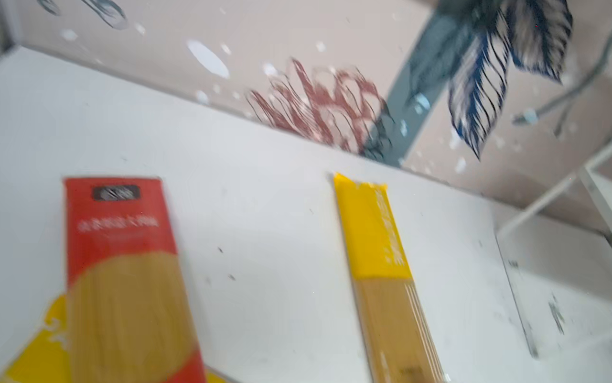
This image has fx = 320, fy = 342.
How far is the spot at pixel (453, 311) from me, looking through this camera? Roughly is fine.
Estimated at 0.41 m.
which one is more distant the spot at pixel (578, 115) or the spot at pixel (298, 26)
The more distant is the spot at pixel (578, 115).
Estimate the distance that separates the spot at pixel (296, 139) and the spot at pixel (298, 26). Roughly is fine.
Close to 0.15 m.
